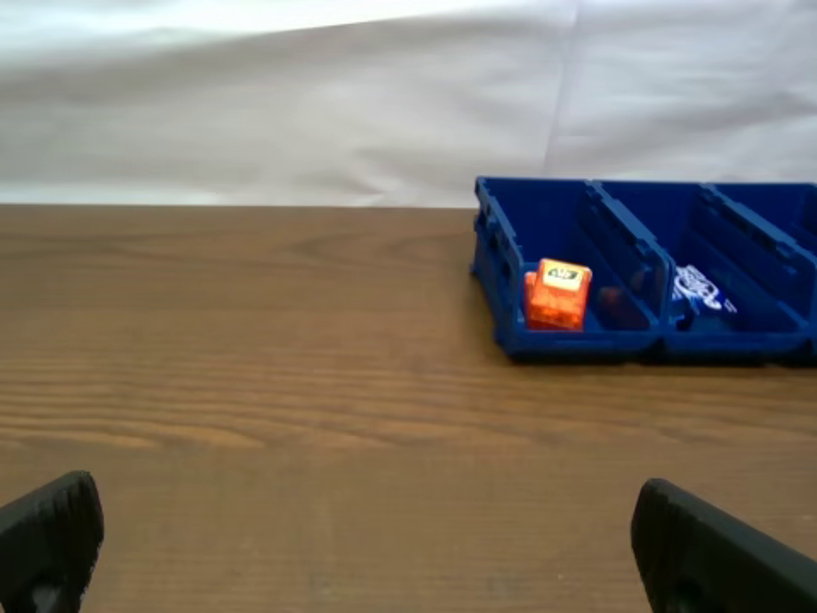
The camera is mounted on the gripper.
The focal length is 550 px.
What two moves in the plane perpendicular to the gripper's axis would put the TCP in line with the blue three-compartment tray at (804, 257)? It's 27.6 centimetres right and 5.6 centimetres down.
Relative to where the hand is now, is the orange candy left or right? The answer is right.
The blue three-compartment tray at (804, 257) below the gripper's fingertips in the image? No.
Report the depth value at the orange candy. That's 38.9 centimetres.
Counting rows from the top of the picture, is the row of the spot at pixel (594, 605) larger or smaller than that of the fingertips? The row number is larger for the spot at pixel (594, 605).
